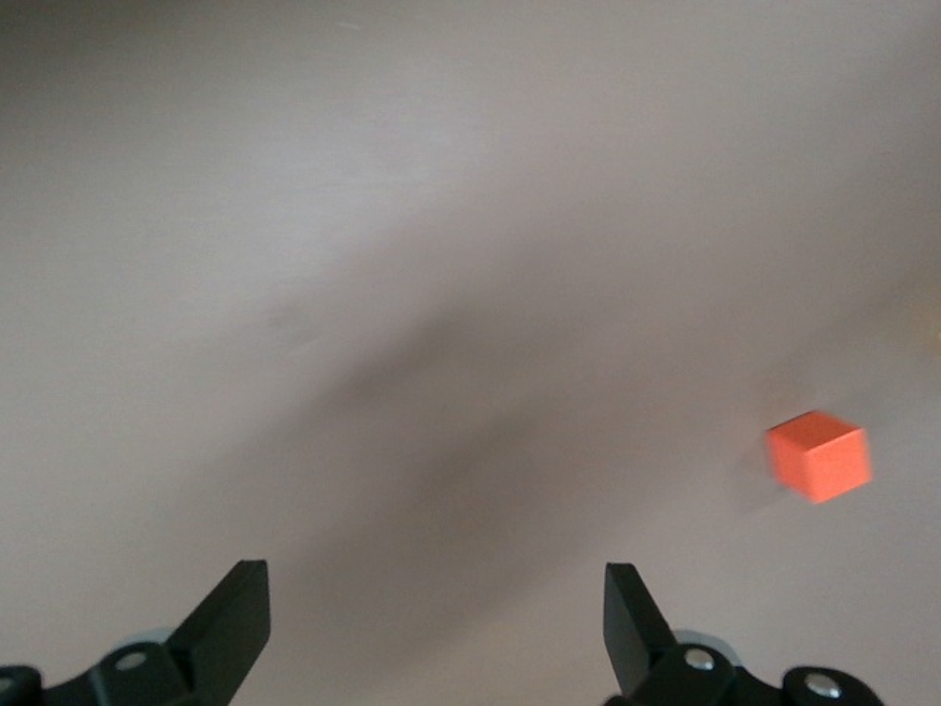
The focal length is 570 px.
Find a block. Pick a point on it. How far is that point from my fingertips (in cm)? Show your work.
Where the fingertips would meet: at (439, 574), depth ≈ 16.4 cm
Block: at (818, 449), depth ≈ 44.1 cm
Ahead = object depth - fingertip depth = 44.1 - 16.4 = 27.7 cm
Right of the fingertips ≈ 27.8 cm
Down from the fingertips ≈ 0.8 cm
Total distance = √(ahead² + right² + down²) = √(27.7² + 27.8² + 0.8²) = 39.3 cm
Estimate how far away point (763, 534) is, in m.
0.506
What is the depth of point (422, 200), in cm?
39.4
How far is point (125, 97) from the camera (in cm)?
35.0
